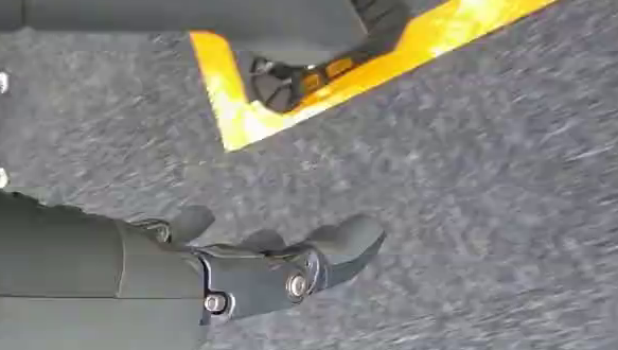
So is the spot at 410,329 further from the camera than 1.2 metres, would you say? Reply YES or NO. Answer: NO
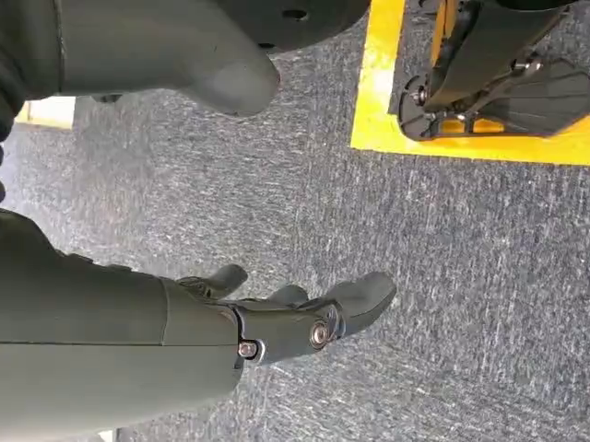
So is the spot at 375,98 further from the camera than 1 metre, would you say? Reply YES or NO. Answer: NO
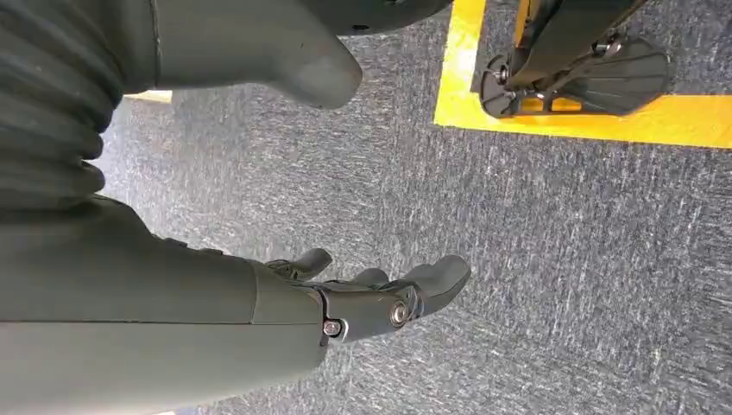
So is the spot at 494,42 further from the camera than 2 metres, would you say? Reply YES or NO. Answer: NO
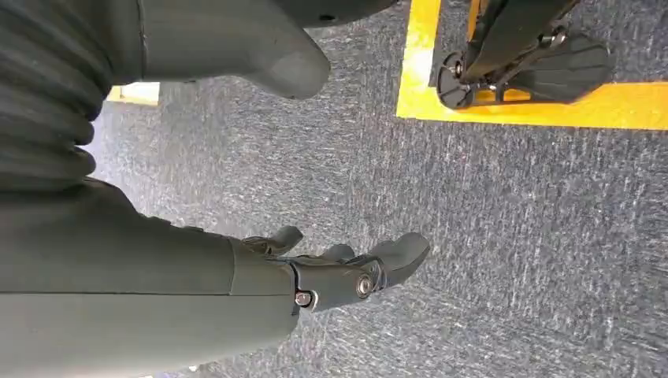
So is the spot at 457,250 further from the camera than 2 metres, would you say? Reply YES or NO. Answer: NO
